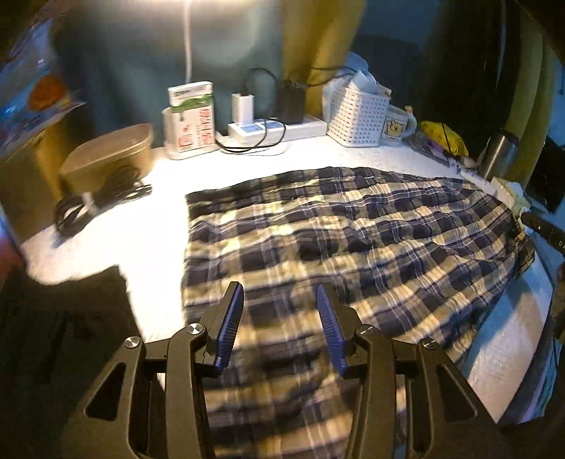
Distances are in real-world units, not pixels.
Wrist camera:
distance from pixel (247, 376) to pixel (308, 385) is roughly 1.5 inches
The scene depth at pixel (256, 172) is 11.3 inches.
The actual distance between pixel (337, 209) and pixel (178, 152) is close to 10.0 inches.
